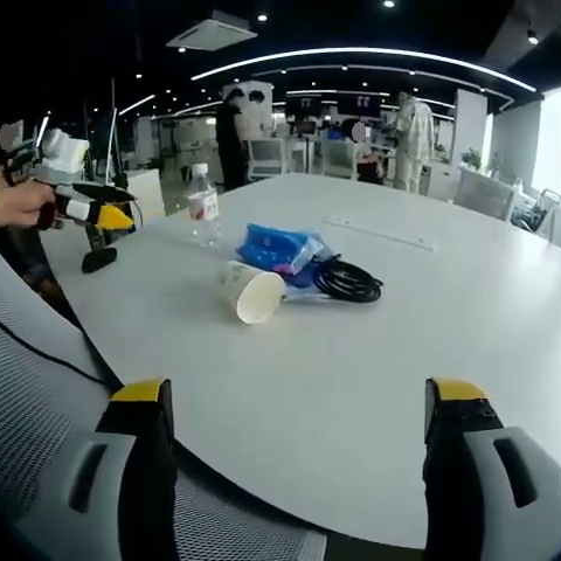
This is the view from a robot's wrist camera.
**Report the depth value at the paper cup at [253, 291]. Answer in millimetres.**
306 millimetres or so.

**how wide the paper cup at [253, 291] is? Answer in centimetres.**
Roughly 8.6 centimetres.

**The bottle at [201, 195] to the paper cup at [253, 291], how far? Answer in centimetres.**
I'd say 26.5 centimetres.

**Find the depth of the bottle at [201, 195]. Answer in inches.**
Roughly 17.6 inches.

